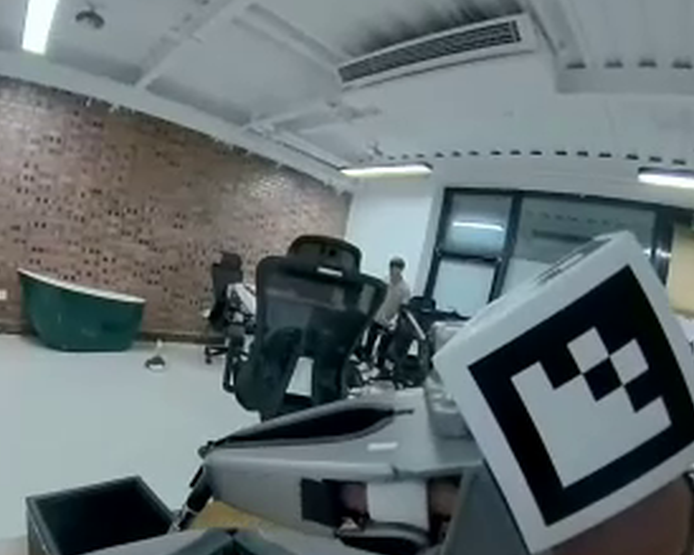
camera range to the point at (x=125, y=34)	284 cm
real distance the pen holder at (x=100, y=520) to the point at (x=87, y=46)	431 cm
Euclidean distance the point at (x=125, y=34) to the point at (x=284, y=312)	319 cm
